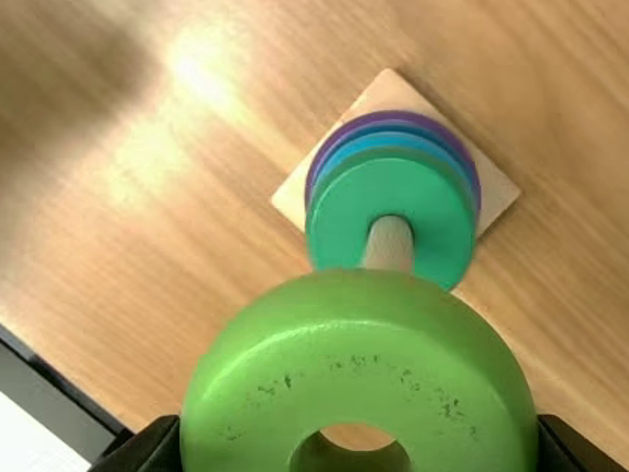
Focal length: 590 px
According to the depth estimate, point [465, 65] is 27.0 cm from the camera.
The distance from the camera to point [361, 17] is 27.3 cm.
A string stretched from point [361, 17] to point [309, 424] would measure 23.3 cm.
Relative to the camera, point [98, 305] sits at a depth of 32.8 cm.
